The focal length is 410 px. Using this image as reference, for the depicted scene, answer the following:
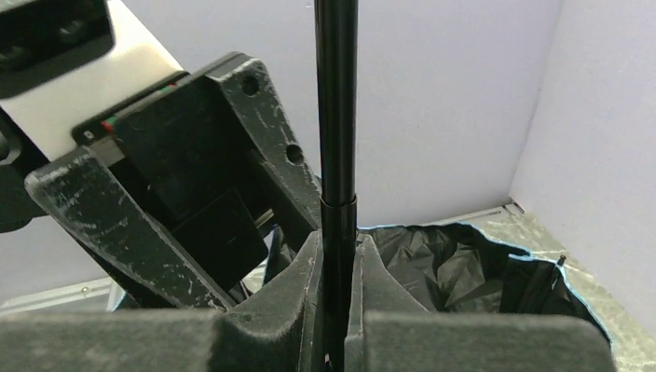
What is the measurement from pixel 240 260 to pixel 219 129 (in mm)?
55

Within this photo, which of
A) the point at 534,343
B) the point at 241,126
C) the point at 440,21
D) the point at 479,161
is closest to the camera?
the point at 534,343

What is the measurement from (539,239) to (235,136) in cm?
74.1

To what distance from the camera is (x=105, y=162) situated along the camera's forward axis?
0.14m

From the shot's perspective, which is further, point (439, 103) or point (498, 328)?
point (439, 103)

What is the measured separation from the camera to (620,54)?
551 mm

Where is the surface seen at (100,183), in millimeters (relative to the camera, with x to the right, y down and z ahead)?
(-71, -1, 132)

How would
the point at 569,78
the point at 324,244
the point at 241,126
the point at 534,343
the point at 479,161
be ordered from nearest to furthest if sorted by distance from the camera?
the point at 534,343
the point at 324,244
the point at 241,126
the point at 569,78
the point at 479,161

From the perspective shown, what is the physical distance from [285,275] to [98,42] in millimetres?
103

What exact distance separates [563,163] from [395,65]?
36.0cm

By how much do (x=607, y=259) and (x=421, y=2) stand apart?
51.3cm

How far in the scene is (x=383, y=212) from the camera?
800 millimetres

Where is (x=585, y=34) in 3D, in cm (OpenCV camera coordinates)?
(40.5, -23.7, 60.3)

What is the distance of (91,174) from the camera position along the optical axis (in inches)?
5.14

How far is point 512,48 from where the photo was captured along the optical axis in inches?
26.01

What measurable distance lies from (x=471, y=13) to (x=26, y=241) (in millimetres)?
770

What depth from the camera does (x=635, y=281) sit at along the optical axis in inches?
23.07

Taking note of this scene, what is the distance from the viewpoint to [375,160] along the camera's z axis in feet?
2.37

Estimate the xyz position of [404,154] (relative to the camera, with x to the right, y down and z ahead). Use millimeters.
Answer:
(142, -58, 733)

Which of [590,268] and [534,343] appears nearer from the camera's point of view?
[534,343]

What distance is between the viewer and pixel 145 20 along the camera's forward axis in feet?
1.68

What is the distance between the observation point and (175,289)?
14.5 centimetres

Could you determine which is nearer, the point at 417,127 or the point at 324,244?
the point at 324,244
